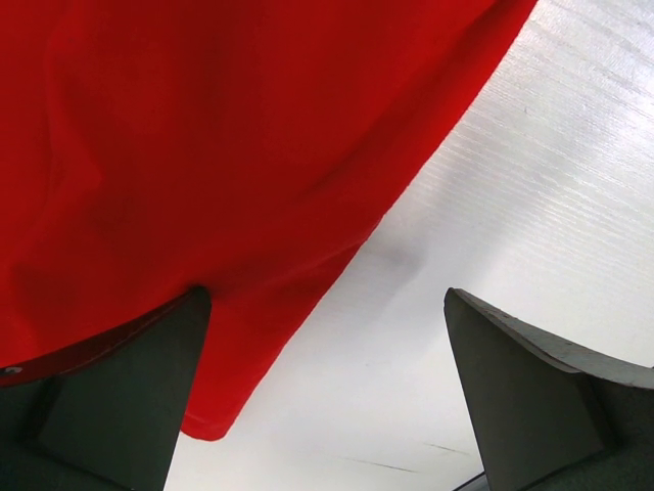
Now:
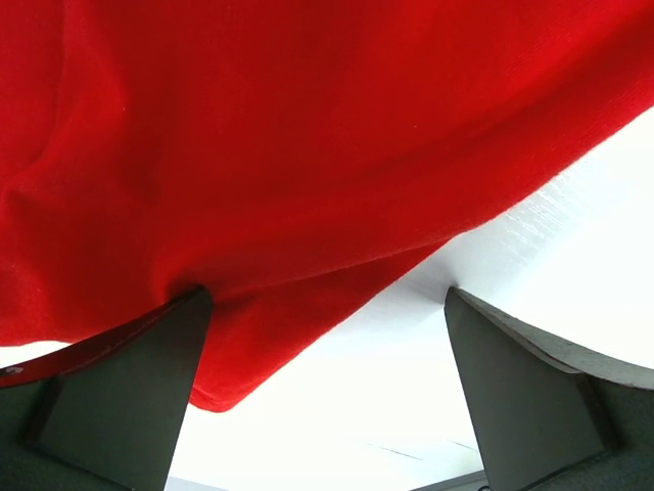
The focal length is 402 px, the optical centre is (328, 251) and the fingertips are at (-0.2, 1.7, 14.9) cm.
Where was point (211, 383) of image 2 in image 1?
[202, 405]
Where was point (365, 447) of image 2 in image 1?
[360, 466]
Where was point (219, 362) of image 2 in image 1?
[210, 379]
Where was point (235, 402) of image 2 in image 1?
[225, 426]
